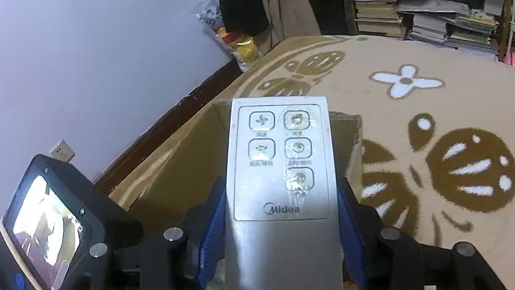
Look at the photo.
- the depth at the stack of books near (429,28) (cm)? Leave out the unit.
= 92.6
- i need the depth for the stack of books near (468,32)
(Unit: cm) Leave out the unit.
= 84.8
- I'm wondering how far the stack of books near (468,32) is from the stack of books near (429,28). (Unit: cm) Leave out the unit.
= 17.9
